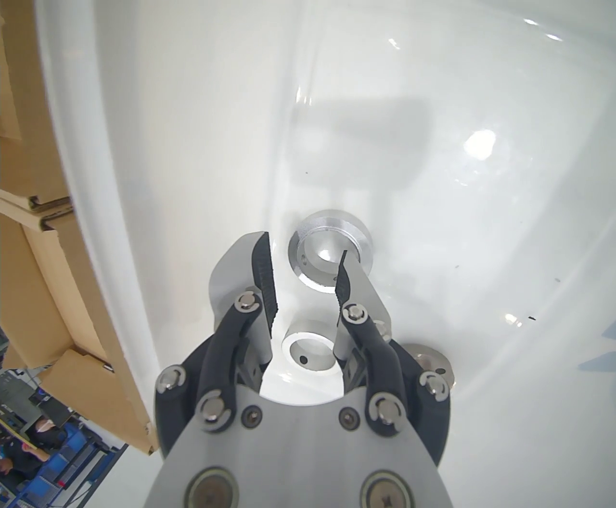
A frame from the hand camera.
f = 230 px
### Estimate depth: pixel column 266, row 249. [centimeters]
11.6 cm

### distance from camera to pixel column 198, row 118 in centimeters?
13.1 cm

### Depth reading at pixel column 218, row 63 in centimeters?
11.5 cm

### What's the z-distance of pixel column 518, row 317 from the camera in centimeters?
13.3 cm

### Which object has the greater depth, pixel column 259, row 311 or pixel column 393, row 194?
Pixel column 393, row 194

### Estimate the distance between the camera and pixel column 111, row 95. [centimeters]
13.6 cm

